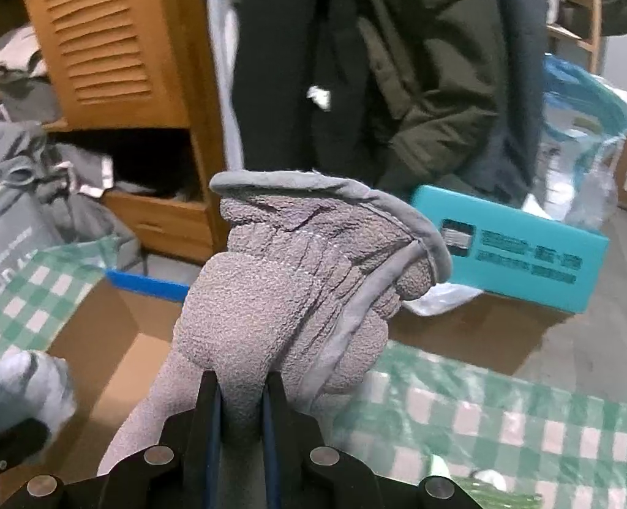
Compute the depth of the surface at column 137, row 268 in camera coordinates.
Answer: 97.7 centimetres
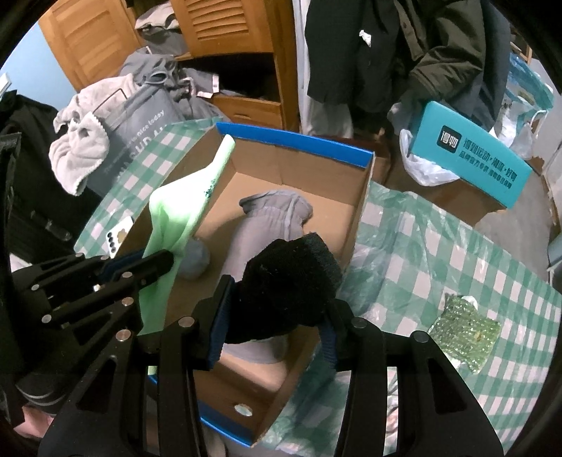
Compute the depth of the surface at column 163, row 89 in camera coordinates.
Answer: 44.7 centimetres
